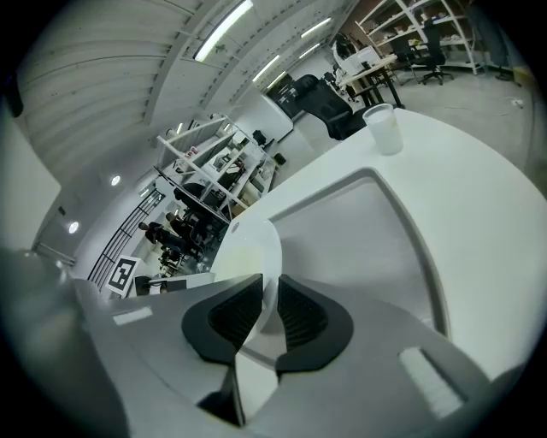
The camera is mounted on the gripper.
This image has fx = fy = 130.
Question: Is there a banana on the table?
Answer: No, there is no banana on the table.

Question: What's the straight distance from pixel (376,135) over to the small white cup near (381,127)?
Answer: approximately 17 millimeters

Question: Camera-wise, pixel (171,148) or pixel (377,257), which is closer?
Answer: pixel (377,257)

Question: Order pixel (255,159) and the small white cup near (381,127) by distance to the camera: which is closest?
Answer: the small white cup near (381,127)

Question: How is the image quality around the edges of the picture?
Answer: Dark and distorted by a fisheye lens

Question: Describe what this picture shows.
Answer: A gripper with black fingertips reaches over a white table holding a grey tray, a white round item and a cup, in a large workshop-like room with shelves and office chairs.

